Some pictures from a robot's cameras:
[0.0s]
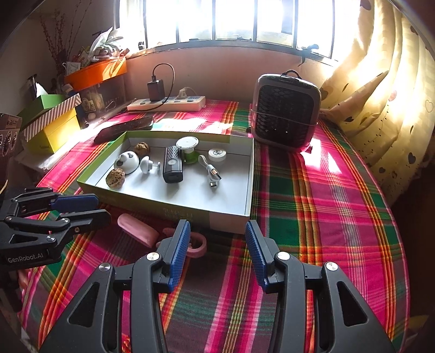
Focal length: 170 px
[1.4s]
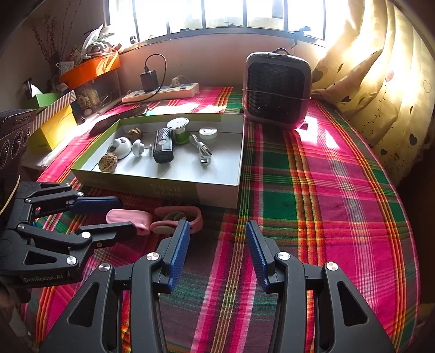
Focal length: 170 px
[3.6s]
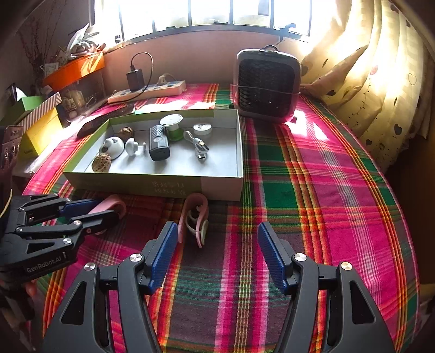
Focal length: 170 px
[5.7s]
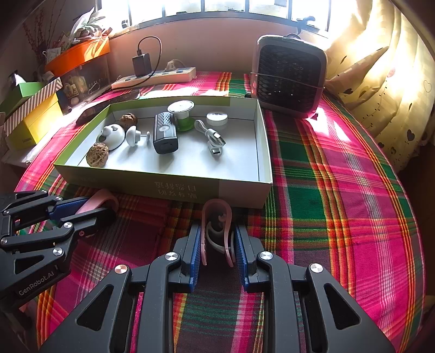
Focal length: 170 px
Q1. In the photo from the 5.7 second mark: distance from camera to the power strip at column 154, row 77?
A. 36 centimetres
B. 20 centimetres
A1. A

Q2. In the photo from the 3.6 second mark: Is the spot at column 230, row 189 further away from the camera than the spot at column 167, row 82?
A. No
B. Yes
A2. A

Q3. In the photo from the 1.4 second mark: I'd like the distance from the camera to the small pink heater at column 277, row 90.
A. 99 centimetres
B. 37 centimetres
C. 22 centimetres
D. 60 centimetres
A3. C

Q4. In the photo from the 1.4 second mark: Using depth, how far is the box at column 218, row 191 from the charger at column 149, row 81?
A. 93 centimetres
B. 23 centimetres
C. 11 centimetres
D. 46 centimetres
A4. D

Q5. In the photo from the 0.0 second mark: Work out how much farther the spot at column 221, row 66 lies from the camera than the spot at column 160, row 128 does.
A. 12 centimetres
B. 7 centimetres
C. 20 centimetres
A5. A

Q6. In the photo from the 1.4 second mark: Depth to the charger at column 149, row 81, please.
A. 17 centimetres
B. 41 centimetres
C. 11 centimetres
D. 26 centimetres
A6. B

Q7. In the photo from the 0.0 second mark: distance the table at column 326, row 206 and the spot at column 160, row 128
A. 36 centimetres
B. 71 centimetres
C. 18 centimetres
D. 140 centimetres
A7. A

